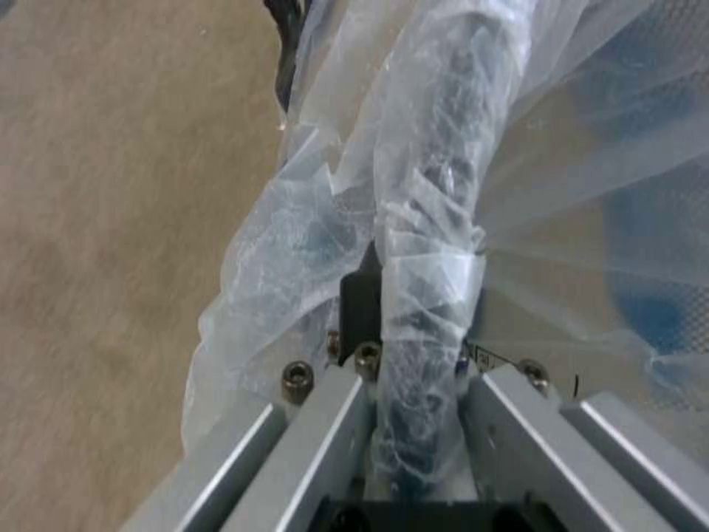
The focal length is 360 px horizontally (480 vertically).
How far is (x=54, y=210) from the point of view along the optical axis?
421 millimetres

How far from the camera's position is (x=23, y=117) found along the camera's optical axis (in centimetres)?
43.3

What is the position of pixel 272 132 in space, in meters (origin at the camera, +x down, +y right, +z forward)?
(-0.139, -0.113, 0.494)

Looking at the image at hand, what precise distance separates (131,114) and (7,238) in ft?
0.575

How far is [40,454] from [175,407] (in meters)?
0.136

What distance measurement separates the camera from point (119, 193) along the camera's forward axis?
439 mm

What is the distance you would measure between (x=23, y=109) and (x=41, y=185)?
0.262 feet

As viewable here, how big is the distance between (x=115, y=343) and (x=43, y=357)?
0.073 metres

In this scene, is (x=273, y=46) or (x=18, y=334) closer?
(x=18, y=334)

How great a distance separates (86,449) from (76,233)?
188mm

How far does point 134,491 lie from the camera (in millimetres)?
391

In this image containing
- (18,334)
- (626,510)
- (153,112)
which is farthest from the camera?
(153,112)

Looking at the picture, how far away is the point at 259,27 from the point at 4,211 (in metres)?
0.362

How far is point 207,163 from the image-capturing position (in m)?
0.469

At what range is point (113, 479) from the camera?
1.268ft

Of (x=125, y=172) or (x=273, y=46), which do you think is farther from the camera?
(x=273, y=46)

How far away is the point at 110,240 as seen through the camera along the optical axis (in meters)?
0.428

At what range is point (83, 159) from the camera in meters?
0.437

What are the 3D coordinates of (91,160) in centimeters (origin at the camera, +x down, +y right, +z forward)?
(-9.9, -32.7, 43.9)

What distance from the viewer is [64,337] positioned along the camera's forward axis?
0.400m

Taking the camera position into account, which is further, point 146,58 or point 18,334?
point 146,58

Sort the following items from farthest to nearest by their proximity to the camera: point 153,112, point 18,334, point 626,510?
point 153,112 → point 18,334 → point 626,510

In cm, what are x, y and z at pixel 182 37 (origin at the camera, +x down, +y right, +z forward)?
(-24.0, -24.1, 49.5)
